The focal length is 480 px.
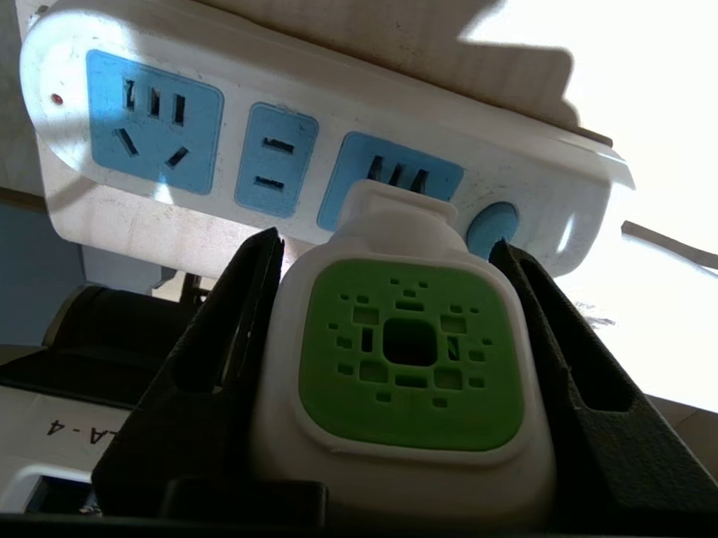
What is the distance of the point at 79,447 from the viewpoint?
0.335 m

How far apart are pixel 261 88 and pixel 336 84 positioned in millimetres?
21

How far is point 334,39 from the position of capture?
0.492 ft

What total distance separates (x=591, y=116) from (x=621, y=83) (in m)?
0.012

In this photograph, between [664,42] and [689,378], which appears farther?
[689,378]

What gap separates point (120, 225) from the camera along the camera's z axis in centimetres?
20.1

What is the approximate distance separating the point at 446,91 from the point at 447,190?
0.032 meters

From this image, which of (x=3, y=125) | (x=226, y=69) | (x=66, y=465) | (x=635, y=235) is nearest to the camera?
(x=226, y=69)

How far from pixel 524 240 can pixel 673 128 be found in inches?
2.37

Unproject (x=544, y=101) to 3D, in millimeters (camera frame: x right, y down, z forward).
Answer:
(60, -54, 156)

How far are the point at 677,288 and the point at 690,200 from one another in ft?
0.136

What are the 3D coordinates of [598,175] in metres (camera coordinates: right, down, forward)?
(0.072, -0.028, 0.147)

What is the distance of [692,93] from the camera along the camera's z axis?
0.497 feet

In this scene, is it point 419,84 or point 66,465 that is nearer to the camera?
point 419,84

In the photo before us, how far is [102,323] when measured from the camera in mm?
441

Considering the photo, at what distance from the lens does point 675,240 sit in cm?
18.4

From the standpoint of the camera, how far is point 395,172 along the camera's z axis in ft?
0.478

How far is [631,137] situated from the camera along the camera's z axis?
161 millimetres

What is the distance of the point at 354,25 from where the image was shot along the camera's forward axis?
147mm

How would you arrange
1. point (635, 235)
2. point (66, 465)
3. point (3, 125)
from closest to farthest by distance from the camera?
point (635, 235) < point (66, 465) < point (3, 125)

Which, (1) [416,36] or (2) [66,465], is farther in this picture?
(2) [66,465]

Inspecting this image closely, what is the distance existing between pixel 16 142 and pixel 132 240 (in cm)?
118.9

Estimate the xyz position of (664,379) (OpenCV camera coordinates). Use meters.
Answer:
(0.144, 0.052, 0.229)
